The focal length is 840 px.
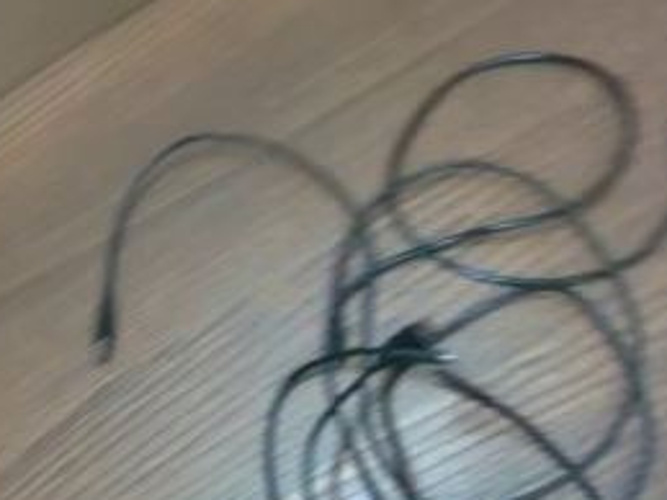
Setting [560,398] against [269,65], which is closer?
[560,398]

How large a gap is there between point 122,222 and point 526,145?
27.3 centimetres

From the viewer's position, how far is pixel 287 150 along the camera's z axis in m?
0.574

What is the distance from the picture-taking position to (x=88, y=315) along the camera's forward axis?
552 millimetres

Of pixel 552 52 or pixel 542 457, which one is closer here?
pixel 542 457

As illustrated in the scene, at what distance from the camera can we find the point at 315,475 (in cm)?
48.8

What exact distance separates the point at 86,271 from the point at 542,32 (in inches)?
13.58

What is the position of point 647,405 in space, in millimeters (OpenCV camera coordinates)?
(171, 86, 475)

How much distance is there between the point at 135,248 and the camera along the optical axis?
564 mm

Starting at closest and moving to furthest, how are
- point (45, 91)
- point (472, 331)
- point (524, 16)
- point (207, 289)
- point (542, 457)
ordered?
1. point (542, 457)
2. point (472, 331)
3. point (207, 289)
4. point (524, 16)
5. point (45, 91)

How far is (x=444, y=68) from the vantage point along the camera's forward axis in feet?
1.893

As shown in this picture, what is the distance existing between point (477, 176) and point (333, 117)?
0.349 feet

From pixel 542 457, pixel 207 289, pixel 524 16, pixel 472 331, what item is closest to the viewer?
pixel 542 457

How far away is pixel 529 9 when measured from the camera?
22.98 inches

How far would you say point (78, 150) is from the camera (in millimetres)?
603

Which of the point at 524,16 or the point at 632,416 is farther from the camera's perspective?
the point at 524,16

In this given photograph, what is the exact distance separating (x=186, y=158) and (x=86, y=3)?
14.5 centimetres

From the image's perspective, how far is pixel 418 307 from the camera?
517mm

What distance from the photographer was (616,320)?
0.496 metres

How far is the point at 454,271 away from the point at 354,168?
9.8 cm

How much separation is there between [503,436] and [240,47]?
1.077ft

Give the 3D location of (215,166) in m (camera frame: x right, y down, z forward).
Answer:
(-0.083, -0.058, 0.579)

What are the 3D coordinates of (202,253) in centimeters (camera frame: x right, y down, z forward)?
(-8.9, 0.3, 55.5)
